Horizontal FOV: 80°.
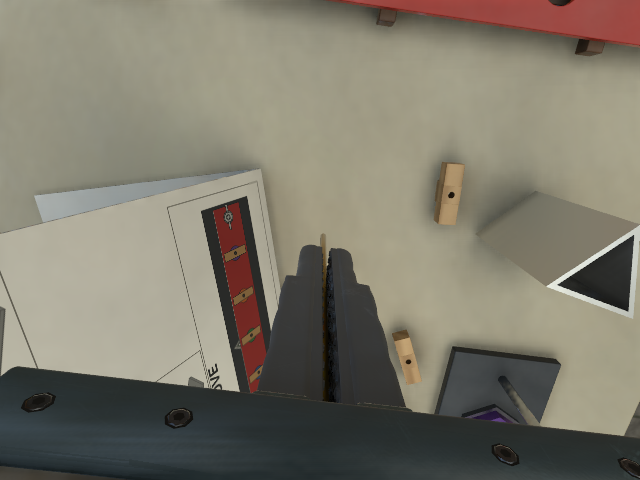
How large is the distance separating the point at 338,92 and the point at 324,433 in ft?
0.893

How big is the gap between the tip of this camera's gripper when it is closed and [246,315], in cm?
12.1

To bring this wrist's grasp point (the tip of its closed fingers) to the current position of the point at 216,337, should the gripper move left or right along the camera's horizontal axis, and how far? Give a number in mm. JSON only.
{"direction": "left", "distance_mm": 77}

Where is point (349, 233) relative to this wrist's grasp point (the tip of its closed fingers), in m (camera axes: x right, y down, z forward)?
(0.023, -0.020, 0.121)

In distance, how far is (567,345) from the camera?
0.358 metres

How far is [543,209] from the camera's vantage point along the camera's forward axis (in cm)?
28.6

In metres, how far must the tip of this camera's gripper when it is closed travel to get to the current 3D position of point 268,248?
0.123

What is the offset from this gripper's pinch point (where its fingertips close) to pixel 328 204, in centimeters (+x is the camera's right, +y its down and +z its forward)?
(0.5, -4.5, 11.4)

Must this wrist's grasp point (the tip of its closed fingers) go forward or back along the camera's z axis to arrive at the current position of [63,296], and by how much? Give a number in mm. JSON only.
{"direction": "back", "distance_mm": 20}

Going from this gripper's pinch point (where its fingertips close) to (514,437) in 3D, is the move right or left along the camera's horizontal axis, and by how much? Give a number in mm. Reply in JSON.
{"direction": "right", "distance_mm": 35}

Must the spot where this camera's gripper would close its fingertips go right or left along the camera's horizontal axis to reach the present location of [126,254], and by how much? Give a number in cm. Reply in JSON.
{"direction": "left", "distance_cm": 11.0}

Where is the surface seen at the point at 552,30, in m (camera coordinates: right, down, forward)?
(0.160, -0.144, 0.263)

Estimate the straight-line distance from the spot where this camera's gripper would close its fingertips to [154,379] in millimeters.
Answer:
128

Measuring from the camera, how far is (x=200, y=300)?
0.261 metres

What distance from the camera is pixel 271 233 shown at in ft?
1.081

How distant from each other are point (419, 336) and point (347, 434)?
30.7cm

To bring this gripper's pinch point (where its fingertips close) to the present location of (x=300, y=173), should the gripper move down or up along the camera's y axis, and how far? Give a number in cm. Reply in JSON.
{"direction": "up", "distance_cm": 7.0}

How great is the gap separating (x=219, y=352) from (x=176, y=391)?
21.8 cm

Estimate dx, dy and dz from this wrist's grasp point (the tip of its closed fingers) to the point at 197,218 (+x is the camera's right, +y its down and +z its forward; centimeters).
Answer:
(-8.4, -2.9, 4.8)

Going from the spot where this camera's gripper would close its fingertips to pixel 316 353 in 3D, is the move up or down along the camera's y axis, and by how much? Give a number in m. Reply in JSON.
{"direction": "down", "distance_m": 0.018}
